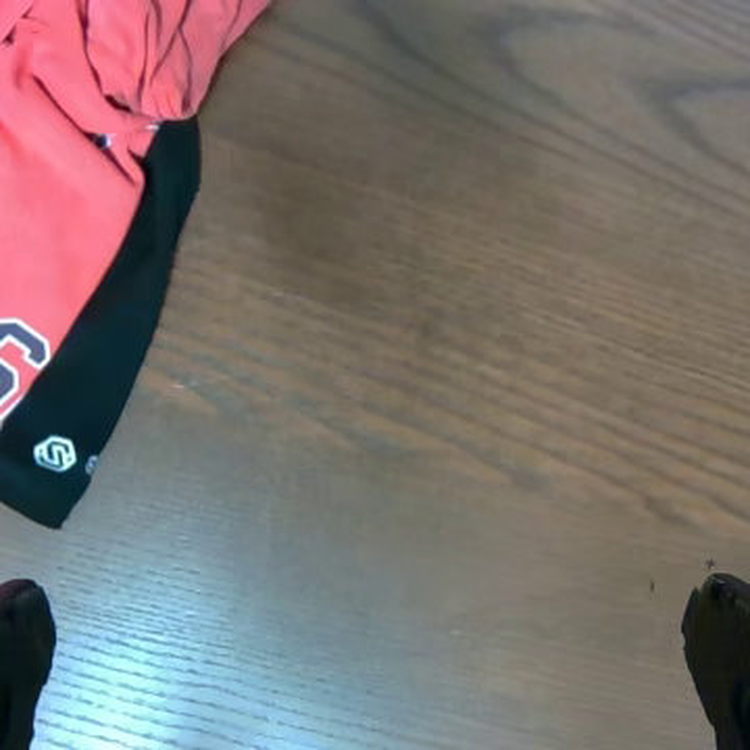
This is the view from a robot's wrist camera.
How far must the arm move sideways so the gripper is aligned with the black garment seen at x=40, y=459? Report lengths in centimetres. left by 15.9 centimetres
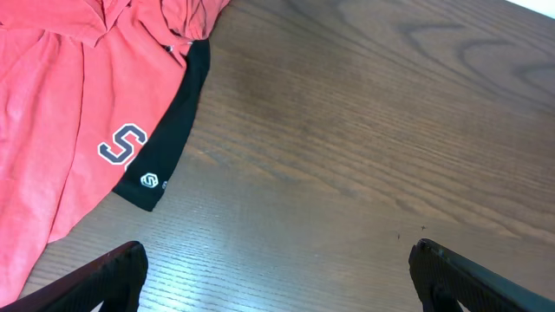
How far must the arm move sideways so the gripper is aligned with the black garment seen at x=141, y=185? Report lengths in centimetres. left by 15.8 centimetres
